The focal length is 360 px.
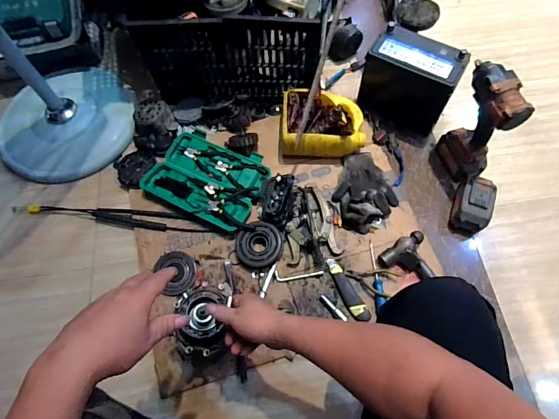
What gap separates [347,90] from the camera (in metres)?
1.091

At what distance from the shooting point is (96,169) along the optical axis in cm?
100.9

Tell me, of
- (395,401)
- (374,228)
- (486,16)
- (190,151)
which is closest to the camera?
(395,401)

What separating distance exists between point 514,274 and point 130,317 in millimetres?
868

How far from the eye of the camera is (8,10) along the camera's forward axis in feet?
3.531

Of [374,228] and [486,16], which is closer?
[374,228]

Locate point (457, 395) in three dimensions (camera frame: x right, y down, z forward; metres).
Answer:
(0.156, 0.163, 0.306)

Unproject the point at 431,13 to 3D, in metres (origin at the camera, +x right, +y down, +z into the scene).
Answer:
(0.443, -0.569, 1.016)

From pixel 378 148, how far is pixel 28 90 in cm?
100.5

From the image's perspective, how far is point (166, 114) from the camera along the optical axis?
1.035m

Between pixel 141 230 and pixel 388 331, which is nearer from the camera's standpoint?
pixel 388 331

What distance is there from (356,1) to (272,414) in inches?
53.84

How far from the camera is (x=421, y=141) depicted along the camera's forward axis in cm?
100.4

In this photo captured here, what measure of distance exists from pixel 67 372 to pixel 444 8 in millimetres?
1497

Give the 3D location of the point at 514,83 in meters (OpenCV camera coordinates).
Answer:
(0.491, -0.263, 0.727)

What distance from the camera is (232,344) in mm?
551

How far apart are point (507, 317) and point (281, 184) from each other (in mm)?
617

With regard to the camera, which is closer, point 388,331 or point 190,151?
point 388,331

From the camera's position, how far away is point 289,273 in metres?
0.859

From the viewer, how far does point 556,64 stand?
1.080 meters

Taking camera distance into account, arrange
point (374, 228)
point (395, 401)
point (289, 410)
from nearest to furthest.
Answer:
point (395, 401)
point (289, 410)
point (374, 228)

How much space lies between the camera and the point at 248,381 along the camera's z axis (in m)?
0.773

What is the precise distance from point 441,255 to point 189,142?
737 millimetres
